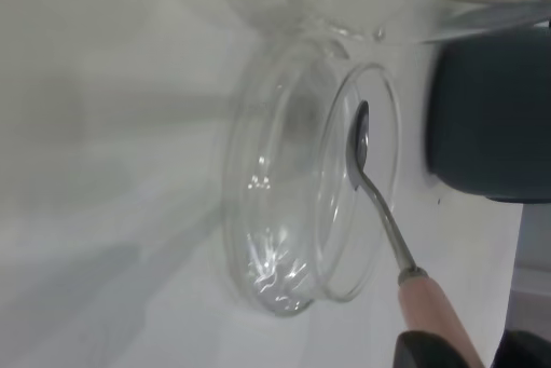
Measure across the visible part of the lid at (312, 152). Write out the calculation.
Real size: about 9.9 cm
Edges: (290, 313), (329, 40)
Apparent size = sqrt((329 - 290)^2 + (313 - 40)^2) = 276 px
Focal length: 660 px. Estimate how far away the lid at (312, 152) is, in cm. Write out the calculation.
Distance from the camera = focal length * real size / apparent size = 660 * 9.9 / 276 = 23.7 cm
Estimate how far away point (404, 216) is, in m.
0.358
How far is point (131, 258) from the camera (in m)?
0.155
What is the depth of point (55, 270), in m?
0.134
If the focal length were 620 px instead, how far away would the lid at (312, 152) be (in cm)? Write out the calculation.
Distance from the camera = focal length * real size / apparent size = 620 * 9.9 / 276 = 22.2 cm
